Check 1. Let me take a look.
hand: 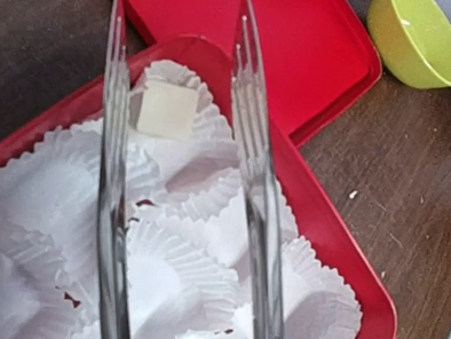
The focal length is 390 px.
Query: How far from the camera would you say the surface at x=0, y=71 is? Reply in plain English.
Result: The estimated depth of the surface at x=0, y=71 from the camera is 16.8 centimeters.
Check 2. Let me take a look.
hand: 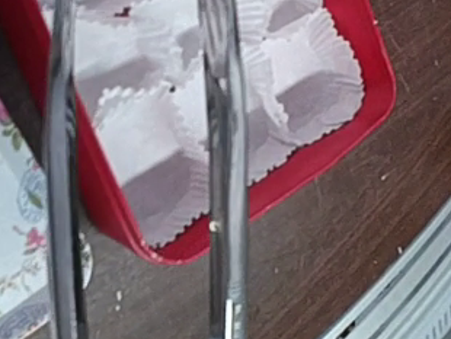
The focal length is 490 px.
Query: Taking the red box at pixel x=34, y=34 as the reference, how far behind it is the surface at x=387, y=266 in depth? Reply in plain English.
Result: Measured from the camera, the surface at x=387, y=266 sits behind the red box at pixel x=34, y=34 by 21.1 centimeters.
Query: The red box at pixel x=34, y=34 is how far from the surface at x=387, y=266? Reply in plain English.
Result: From the surface at x=387, y=266 to the red box at pixel x=34, y=34 it is 32.4 centimeters.
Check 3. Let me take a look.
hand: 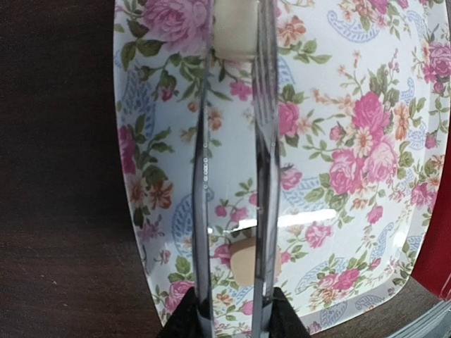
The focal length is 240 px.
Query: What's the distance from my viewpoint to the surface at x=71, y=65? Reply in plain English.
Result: The image puts the surface at x=71, y=65 at a depth of 8.2 centimeters.
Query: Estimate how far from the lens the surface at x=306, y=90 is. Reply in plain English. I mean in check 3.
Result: The surface at x=306, y=90 sits 10.7 centimeters from the camera.
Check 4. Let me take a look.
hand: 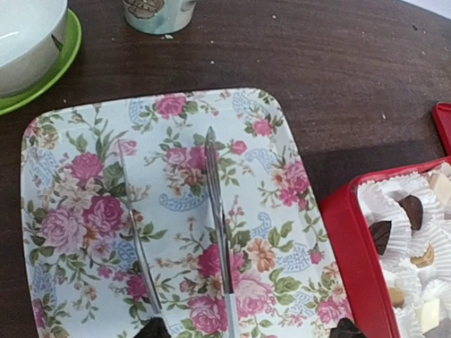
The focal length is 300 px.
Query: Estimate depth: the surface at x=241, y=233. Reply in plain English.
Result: The z-distance from the camera to the surface at x=241, y=233 is 21.4 centimeters.
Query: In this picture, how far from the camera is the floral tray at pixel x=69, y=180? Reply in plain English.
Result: The range from the camera to the floral tray at pixel x=69, y=180 is 20.3 centimeters.
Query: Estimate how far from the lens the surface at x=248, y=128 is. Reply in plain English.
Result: The image puts the surface at x=248, y=128 at a depth of 25.4 centimeters.
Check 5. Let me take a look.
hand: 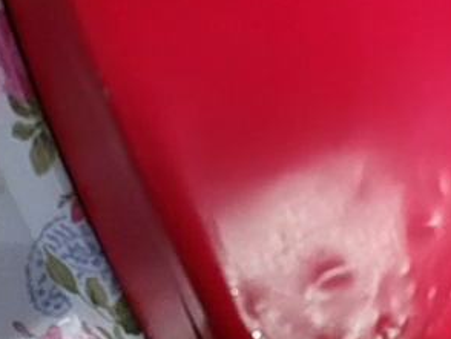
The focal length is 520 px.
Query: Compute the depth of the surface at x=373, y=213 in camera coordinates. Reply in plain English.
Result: The camera is separated from the surface at x=373, y=213 by 7.4 centimeters.
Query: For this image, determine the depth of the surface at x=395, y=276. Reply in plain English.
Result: The distance between the lens and the surface at x=395, y=276 is 7.8 centimeters.
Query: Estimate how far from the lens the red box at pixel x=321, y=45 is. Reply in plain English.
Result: The estimated depth of the red box at pixel x=321, y=45 from the camera is 6.6 centimeters.
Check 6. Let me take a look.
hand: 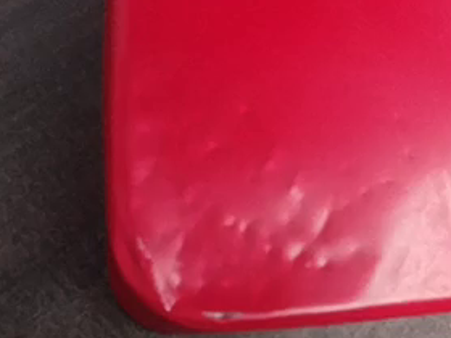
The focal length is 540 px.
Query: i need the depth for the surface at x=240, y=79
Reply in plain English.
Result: The estimated depth of the surface at x=240, y=79 from the camera is 11.5 centimeters.
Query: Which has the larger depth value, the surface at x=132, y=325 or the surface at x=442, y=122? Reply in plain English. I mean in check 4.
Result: When the surface at x=132, y=325 and the surface at x=442, y=122 are compared by camera distance, the farther is the surface at x=442, y=122.
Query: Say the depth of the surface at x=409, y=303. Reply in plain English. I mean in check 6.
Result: The distance between the lens and the surface at x=409, y=303 is 11.2 centimeters.
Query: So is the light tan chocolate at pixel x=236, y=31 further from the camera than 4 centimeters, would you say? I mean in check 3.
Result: Yes.
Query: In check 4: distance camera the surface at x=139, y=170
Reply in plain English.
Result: The range from the camera to the surface at x=139, y=170 is 21.8 centimeters.
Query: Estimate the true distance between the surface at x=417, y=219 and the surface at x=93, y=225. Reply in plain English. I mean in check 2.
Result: The vector from the surface at x=417, y=219 to the surface at x=93, y=225 has a length of 28.4 centimeters.
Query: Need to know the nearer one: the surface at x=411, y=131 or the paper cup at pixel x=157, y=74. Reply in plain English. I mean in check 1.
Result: Weighing the surface at x=411, y=131 against the paper cup at pixel x=157, y=74 for camera distance, the nearer is the paper cup at pixel x=157, y=74.
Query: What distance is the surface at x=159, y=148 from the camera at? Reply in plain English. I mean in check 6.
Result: The z-distance from the camera to the surface at x=159, y=148 is 11.0 centimeters.
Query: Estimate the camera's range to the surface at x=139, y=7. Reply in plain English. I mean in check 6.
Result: The distance from the camera to the surface at x=139, y=7 is 11.4 centimeters.
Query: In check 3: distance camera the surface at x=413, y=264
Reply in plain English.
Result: The surface at x=413, y=264 lies at roughly 16.1 centimeters from the camera.
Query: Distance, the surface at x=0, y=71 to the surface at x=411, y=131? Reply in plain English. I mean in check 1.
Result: In the real scene, the surface at x=0, y=71 and the surface at x=411, y=131 are separated by 32.5 centimeters, point to point.
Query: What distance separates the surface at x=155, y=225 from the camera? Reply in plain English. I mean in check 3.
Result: The estimated depth of the surface at x=155, y=225 from the camera is 10.7 centimeters.
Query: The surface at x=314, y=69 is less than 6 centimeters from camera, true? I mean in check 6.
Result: No.
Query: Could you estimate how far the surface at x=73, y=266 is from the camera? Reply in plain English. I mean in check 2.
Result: From the lens, the surface at x=73, y=266 is about 6.7 centimeters away.
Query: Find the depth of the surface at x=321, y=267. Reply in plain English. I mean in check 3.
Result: From where the picture was taken, the surface at x=321, y=267 is about 14.5 centimeters away.
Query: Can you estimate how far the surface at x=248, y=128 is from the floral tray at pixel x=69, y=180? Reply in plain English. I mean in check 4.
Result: A string stretched from the floral tray at pixel x=69, y=180 to the surface at x=248, y=128 would measure 15.0 centimeters.
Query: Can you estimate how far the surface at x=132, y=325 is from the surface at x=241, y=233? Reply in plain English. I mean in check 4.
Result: distance from the surface at x=241, y=233 to the surface at x=132, y=325 is roughly 10.1 centimeters
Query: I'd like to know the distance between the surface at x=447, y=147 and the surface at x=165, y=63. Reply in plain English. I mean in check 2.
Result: A straight line from the surface at x=447, y=147 to the surface at x=165, y=63 would be 30.6 centimeters long.
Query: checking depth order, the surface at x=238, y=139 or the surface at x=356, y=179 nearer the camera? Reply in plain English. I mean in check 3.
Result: Between the surface at x=238, y=139 and the surface at x=356, y=179, the lens is nearest to the surface at x=238, y=139.
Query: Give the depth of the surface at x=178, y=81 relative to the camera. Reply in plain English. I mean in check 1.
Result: The camera is separated from the surface at x=178, y=81 by 18.5 centimeters.
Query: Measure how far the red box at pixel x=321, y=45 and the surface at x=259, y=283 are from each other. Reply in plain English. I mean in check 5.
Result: From the red box at pixel x=321, y=45 to the surface at x=259, y=283 it is 3.2 centimeters.
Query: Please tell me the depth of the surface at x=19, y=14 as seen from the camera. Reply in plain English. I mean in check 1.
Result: The surface at x=19, y=14 appears at a camera distance of 18.0 centimeters.
